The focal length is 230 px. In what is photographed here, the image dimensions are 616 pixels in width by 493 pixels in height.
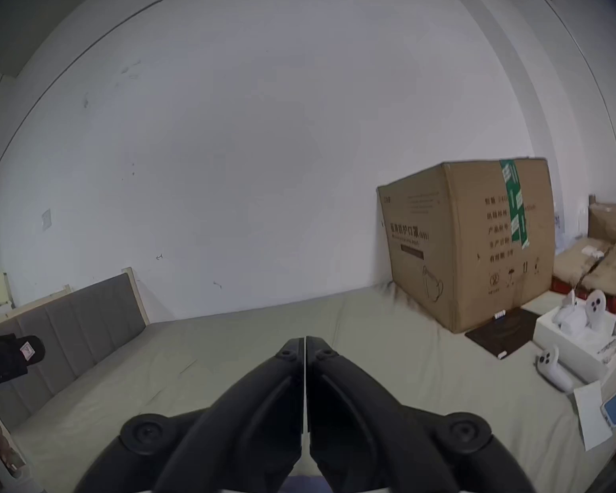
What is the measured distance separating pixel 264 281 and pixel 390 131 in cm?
104.2

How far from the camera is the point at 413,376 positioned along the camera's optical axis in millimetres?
443

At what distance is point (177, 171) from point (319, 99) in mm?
870

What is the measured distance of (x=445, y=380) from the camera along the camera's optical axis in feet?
1.29

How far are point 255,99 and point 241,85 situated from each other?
0.14 metres

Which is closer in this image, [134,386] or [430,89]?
[134,386]

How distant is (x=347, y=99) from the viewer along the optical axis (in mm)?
1025

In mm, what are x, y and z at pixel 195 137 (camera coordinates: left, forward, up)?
(617, 1048, 603)

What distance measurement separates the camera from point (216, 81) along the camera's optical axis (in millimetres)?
1005

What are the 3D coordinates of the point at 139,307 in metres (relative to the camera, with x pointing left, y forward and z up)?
(1.053, 1.114, -0.381)

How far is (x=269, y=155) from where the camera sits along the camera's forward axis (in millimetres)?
1070

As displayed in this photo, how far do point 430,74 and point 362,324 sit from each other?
1.44 m

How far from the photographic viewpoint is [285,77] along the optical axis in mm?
1009

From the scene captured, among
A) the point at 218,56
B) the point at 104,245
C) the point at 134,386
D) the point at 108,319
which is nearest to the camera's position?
the point at 134,386

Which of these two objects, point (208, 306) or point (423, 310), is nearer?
point (423, 310)

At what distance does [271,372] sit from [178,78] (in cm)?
163.6

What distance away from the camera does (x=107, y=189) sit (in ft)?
3.51

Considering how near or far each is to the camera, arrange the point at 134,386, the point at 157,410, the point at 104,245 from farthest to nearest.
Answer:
1. the point at 104,245
2. the point at 134,386
3. the point at 157,410

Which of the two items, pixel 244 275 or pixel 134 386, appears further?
pixel 244 275

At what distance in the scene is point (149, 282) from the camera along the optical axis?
114.7 centimetres

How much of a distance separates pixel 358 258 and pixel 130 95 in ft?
6.10

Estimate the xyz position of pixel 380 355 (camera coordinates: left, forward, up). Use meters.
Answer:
(-0.204, 0.565, -0.305)

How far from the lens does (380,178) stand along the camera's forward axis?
3.560 ft
